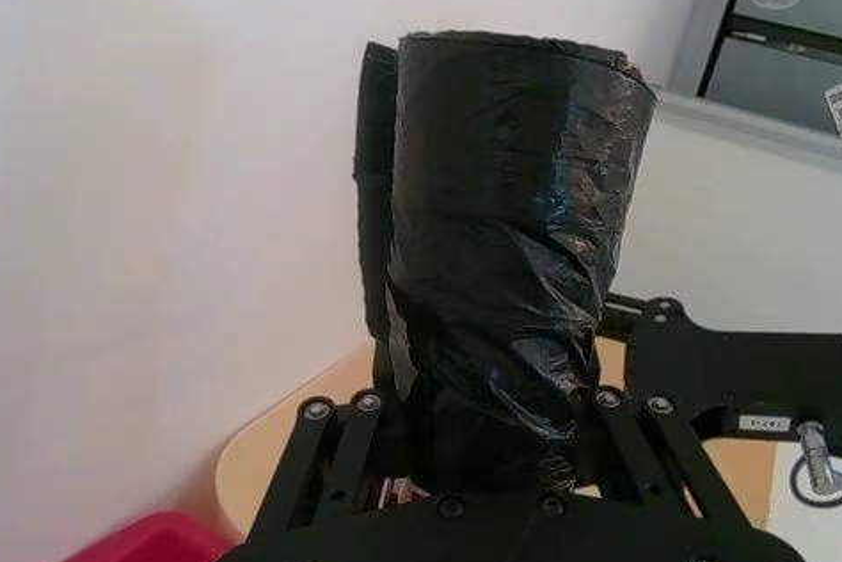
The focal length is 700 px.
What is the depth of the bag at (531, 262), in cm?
14.3
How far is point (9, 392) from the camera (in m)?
0.222
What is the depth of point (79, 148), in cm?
21.1
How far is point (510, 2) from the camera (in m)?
0.444
